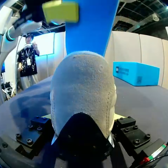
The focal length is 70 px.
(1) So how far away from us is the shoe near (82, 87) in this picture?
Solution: Around 2.7 inches.
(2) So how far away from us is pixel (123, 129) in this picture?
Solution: Around 2.5 inches.
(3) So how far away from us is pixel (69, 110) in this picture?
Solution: Around 2.5 inches.
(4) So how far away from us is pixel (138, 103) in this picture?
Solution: Around 7.5 inches.
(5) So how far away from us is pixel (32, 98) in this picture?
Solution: Around 9.1 inches.
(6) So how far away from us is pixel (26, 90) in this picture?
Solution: Around 12.1 inches.
